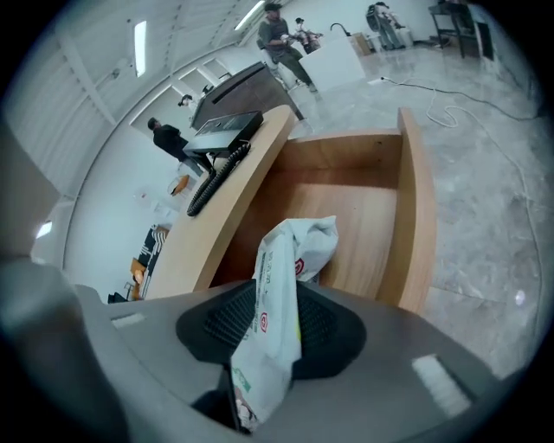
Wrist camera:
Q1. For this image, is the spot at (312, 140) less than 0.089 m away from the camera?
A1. no

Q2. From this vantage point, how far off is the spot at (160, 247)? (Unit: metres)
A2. 2.137 m

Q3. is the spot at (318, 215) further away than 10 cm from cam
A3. yes

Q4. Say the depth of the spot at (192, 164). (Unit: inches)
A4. 82.9 in

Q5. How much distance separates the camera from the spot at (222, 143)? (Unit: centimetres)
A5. 20.9 cm

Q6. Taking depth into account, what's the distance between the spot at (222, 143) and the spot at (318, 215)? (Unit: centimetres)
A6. 20.7 cm

